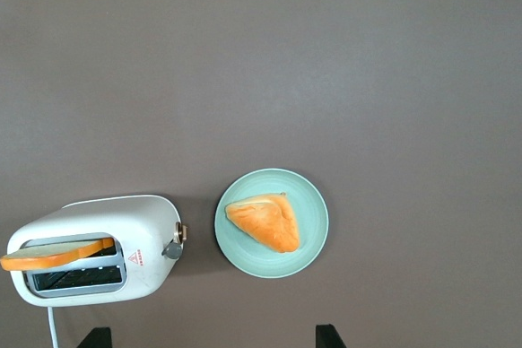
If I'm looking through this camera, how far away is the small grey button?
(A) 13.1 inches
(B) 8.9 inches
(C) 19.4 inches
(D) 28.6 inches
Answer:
C
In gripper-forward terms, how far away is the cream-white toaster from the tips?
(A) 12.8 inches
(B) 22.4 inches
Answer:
A
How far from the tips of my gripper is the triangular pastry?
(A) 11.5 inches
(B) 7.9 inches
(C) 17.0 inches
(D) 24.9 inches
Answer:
C
